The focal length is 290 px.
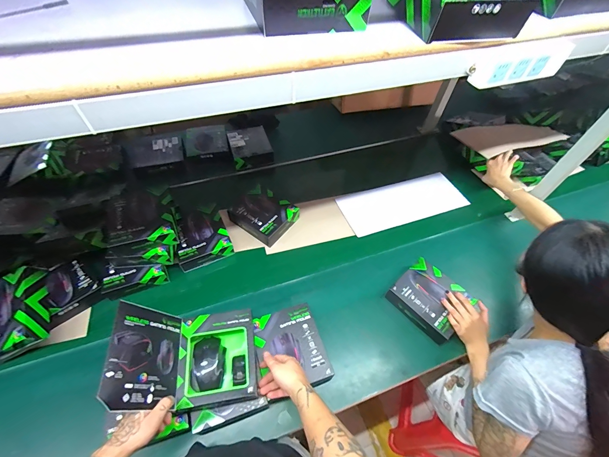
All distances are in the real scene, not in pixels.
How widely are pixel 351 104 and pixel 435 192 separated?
53.5 centimetres

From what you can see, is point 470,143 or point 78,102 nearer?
point 78,102

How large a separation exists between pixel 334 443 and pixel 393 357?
0.374 m

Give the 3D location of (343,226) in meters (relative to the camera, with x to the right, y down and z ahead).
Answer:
(0.130, -0.008, 0.967)

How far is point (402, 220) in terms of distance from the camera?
101.1cm

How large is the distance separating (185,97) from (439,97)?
3.753 feet

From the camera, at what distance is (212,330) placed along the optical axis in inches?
25.25

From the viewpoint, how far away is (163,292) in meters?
0.831

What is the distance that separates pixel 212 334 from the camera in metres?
0.646

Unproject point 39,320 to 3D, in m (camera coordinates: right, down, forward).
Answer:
(-0.608, 0.210, 0.657)

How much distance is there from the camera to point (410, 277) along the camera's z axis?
31.45 inches

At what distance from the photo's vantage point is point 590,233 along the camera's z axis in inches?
18.48

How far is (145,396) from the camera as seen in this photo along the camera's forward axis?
1.661ft

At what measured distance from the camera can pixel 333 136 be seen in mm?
1349

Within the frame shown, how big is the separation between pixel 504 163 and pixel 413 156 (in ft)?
1.348

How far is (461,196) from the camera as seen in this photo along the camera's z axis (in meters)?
1.047

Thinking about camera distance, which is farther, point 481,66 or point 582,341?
point 582,341

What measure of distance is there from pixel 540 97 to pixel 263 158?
1.306 meters

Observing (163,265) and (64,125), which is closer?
(64,125)

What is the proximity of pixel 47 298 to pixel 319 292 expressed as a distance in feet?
2.213

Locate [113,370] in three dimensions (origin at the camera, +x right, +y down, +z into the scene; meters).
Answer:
(-0.315, 0.235, 0.473)

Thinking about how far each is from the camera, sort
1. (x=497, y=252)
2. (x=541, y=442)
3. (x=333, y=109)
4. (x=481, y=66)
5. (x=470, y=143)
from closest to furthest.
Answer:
(x=481, y=66)
(x=541, y=442)
(x=497, y=252)
(x=470, y=143)
(x=333, y=109)

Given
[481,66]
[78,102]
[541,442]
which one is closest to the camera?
[78,102]
